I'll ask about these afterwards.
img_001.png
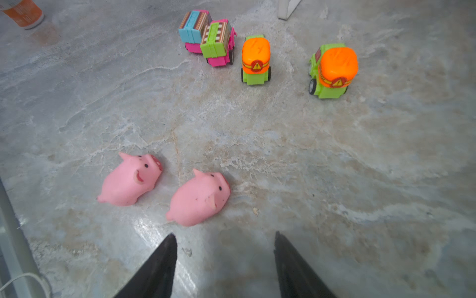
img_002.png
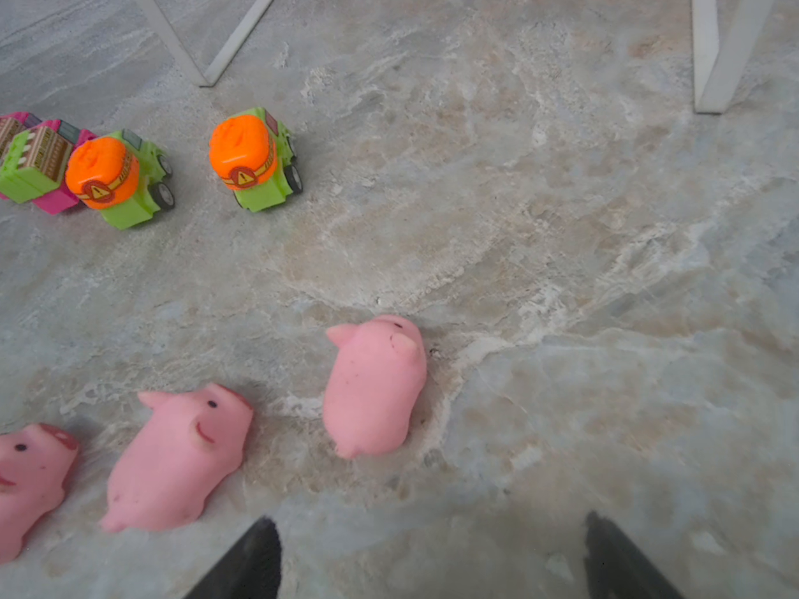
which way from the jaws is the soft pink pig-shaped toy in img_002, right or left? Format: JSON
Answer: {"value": "left"}
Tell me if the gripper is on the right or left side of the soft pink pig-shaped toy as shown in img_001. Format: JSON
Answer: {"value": "right"}
